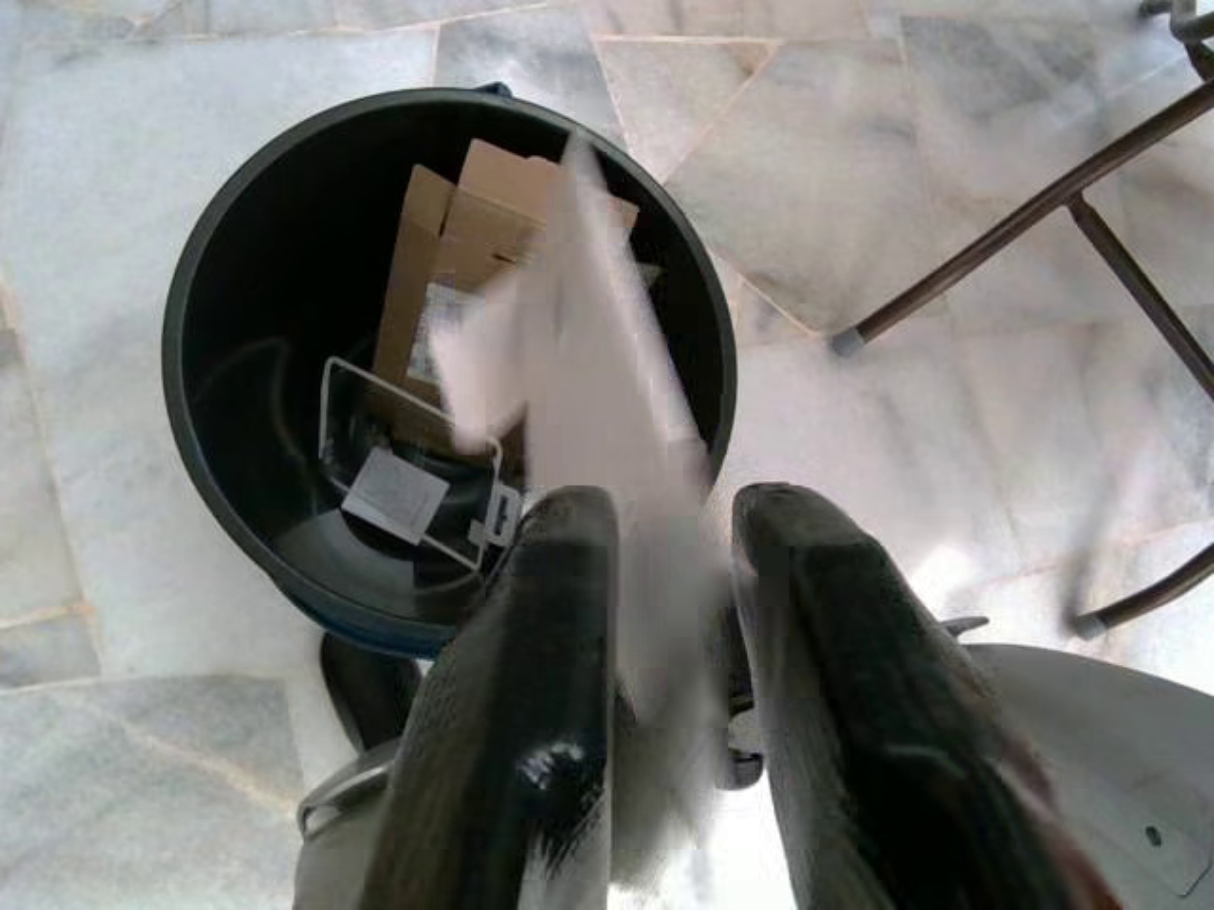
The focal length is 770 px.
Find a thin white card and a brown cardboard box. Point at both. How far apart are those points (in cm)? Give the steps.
Thin white card: pixel (393, 493), depth ≈ 62.2 cm
Brown cardboard box: pixel (465, 232), depth ≈ 45.3 cm
Difference across the image ≈ 18.6 cm
Depth difference = 62.2 - 45.3 = 16.9 cm
Total distance = sqrt(difference across the image^2 + depth difference^2) = sqrt(18.6^2 + 16.9^2) = 25.1 cm
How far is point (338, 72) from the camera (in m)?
0.682
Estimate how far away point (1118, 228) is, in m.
0.904
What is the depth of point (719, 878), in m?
0.667
